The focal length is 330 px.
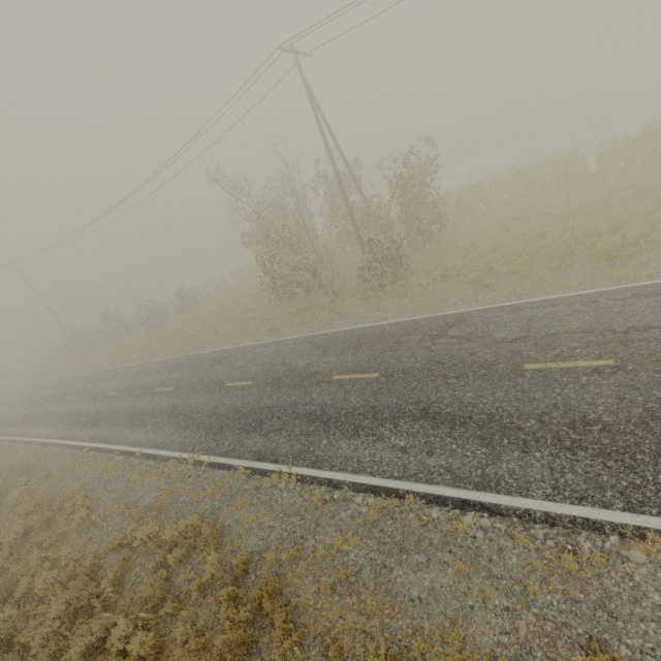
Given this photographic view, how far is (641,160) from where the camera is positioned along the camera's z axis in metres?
18.1

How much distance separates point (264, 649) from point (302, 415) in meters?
5.59

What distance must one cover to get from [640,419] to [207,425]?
490 inches

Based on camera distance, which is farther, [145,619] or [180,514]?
[180,514]

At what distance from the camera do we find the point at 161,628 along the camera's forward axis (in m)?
6.91

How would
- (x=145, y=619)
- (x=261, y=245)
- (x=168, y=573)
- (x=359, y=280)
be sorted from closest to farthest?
1. (x=145, y=619)
2. (x=168, y=573)
3. (x=359, y=280)
4. (x=261, y=245)

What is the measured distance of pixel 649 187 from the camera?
1523 cm

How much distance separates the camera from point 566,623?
14.8ft

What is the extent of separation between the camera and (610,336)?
8.08 m

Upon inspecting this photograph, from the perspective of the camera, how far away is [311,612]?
19.4 feet

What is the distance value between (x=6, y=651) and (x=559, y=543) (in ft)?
40.8

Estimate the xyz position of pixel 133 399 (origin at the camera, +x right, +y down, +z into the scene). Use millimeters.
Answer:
(-10837, 3783, 18203)

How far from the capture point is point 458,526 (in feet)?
19.2

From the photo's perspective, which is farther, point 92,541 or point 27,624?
point 92,541

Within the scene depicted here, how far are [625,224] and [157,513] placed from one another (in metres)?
19.6

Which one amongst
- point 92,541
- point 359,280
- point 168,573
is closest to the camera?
point 168,573

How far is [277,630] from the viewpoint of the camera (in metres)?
5.50

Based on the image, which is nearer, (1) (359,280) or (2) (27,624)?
(2) (27,624)

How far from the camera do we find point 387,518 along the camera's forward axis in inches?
267

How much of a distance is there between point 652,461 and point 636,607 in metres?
2.30

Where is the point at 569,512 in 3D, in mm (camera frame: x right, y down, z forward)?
(3931, 2997, 5434)
